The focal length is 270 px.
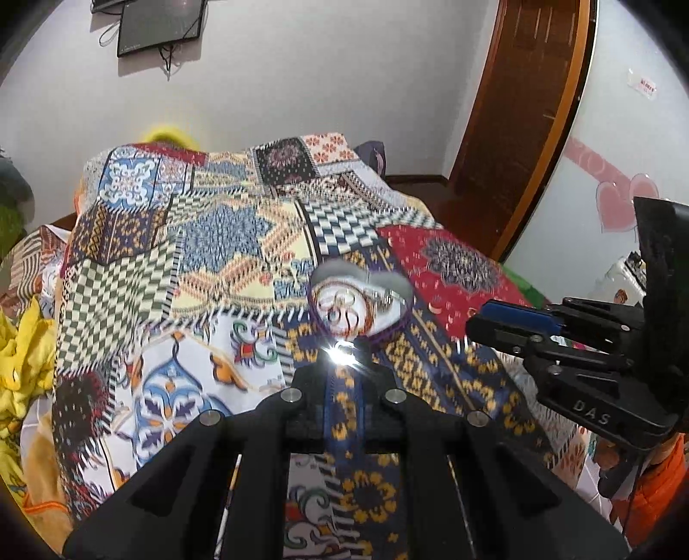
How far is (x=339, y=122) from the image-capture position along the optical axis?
136.0 centimetres

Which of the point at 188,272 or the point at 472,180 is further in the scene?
the point at 472,180

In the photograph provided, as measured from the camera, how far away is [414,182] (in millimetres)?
2019

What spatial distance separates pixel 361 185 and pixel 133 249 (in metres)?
0.502

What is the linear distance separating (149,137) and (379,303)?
4.464 feet

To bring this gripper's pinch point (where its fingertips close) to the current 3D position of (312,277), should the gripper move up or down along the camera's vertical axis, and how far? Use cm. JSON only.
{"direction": "up", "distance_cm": 3.5}

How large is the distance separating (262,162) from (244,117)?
715 millimetres

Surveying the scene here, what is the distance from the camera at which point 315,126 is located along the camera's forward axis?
1310mm

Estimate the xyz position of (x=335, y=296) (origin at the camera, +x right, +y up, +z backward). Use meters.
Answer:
(-0.010, -0.018, -0.251)

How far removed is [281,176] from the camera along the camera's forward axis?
61.9 centimetres

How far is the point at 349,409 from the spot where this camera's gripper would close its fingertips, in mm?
91

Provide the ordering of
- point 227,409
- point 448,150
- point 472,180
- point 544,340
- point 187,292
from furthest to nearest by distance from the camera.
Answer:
point 448,150 > point 472,180 > point 187,292 > point 227,409 > point 544,340

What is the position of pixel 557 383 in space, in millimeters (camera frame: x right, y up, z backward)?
(85, -43, -75)

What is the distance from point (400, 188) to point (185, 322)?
1919 mm

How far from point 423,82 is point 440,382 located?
6.119 feet

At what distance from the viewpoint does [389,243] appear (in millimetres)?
341

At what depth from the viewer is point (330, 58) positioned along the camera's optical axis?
1.038 metres

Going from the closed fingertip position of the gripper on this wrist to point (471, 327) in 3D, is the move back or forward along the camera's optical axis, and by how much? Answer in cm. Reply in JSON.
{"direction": "forward", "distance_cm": 2.4}

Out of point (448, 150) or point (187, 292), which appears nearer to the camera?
point (187, 292)

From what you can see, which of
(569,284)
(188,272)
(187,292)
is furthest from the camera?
(569,284)

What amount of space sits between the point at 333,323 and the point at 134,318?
0.201m

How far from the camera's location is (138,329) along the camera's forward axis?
0.599 ft

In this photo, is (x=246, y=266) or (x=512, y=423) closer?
(x=512, y=423)

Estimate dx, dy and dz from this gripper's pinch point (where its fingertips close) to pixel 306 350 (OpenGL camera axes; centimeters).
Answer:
(-3.4, -3.0, -9.7)

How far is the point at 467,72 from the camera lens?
1.395 meters

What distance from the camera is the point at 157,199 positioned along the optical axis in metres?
0.408

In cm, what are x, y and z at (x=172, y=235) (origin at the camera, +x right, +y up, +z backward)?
(-24.5, 5.9, -31.4)
